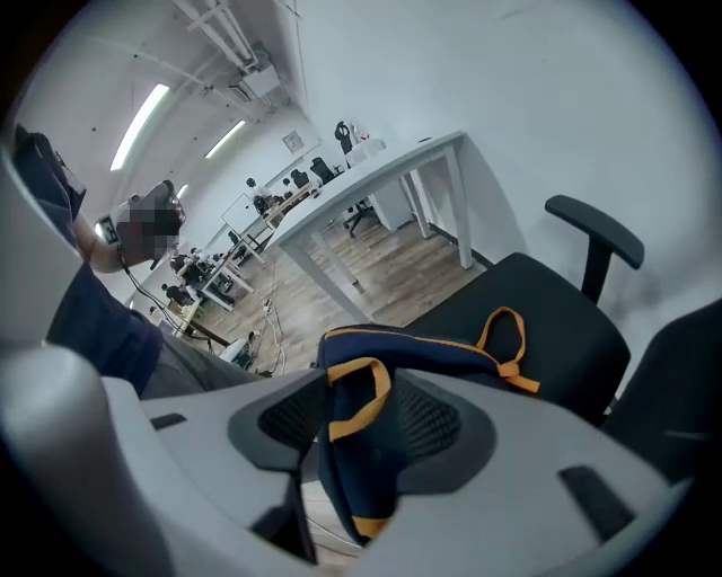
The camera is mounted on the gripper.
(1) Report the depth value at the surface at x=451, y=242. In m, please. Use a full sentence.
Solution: The distance between the lens and the surface at x=451, y=242 is 1.159 meters.
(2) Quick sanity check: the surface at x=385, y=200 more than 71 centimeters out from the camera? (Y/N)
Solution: Y
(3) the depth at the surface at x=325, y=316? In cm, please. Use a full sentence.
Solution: The z-distance from the camera to the surface at x=325, y=316 is 141.7 centimeters.
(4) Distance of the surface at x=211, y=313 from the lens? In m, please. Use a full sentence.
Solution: Seen from the camera, the surface at x=211, y=313 lies at a depth of 3.751 meters.
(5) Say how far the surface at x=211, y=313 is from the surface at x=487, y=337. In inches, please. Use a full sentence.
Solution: The surface at x=211, y=313 and the surface at x=487, y=337 are 219.6 inches apart.
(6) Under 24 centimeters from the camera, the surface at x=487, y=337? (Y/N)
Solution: N
